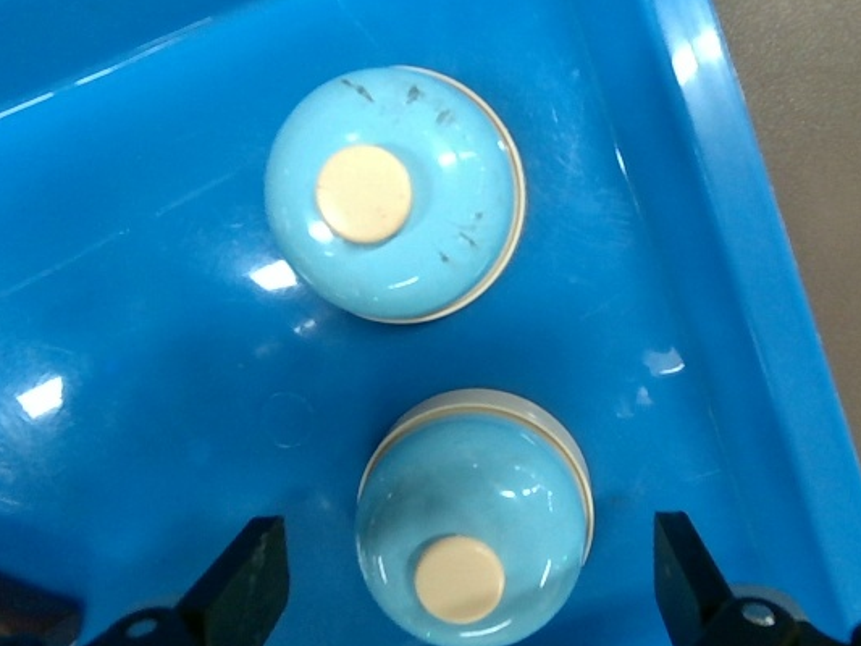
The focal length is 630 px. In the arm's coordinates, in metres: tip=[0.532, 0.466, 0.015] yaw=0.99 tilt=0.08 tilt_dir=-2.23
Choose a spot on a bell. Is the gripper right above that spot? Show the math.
Bell: at (472, 522)
Going straight down, the gripper lands at: (469, 525)
Offset right in the picture ~ 0.003 m
Offset up in the picture ~ 0.012 m
Picture right, in the arm's axes = (cos(yaw), sin(yaw)) = (cos(0.99), sin(0.99)) = (0.549, 0.836)
Picture up, in the arm's axes = (-sin(yaw), cos(yaw)) = (-0.836, 0.549)
Move = offset right * picture right + offset up * picture up = 0.003 * (0.549, 0.836) + 0.012 * (-0.836, 0.549) = (-0.008, 0.009) m
Goal = tip + move = (0.532, 0.466) + (-0.008, 0.009) = (0.524, 0.475) m
Distance to move = sqrt((-0.008)**2 + 0.009**2) = 0.012 m
Lined up (within 0.02 m)? 0.012 < 0.02, so yes
